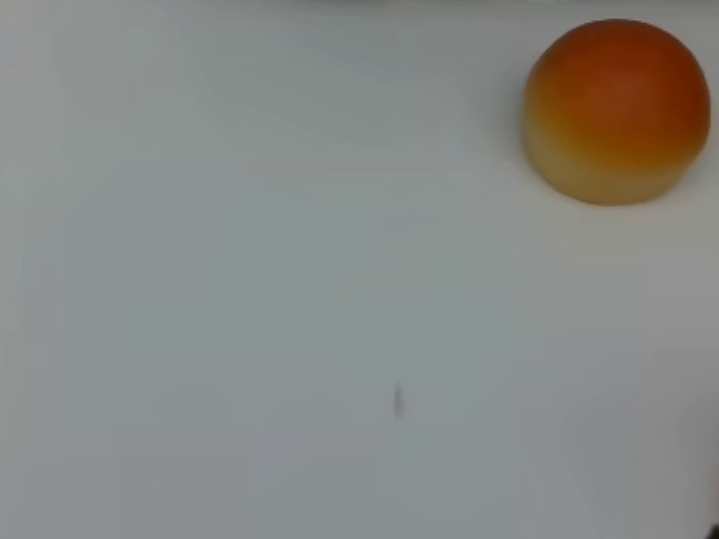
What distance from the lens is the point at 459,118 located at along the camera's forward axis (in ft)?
1.620

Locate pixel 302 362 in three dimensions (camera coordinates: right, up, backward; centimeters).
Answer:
(-1.9, -3.2, -42.3)

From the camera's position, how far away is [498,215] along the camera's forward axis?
0.467 meters

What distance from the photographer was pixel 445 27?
52.3cm

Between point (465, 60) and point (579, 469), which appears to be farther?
point (465, 60)

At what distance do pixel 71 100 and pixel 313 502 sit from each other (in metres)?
0.194

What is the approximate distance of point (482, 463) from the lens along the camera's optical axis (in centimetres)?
40.7

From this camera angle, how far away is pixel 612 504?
1.320 feet

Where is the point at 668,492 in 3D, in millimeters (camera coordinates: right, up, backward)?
(97, -70, -406)

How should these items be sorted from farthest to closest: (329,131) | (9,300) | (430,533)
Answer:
(329,131), (9,300), (430,533)

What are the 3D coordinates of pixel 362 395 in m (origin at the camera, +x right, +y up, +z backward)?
(0.001, -0.042, -0.418)

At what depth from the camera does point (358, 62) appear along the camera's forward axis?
0.508 m

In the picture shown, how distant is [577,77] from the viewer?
0.454 meters

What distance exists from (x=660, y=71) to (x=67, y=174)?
21.7cm

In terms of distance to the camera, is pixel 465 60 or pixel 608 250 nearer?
pixel 608 250

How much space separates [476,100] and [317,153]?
69mm

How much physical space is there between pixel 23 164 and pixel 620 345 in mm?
227

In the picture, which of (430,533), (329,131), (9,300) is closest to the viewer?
(430,533)

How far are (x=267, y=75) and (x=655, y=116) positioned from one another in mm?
151

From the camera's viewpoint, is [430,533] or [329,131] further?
[329,131]

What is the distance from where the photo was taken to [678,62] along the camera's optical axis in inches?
17.95

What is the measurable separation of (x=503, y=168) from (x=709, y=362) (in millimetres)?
104

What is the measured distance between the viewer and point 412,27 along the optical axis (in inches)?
20.53
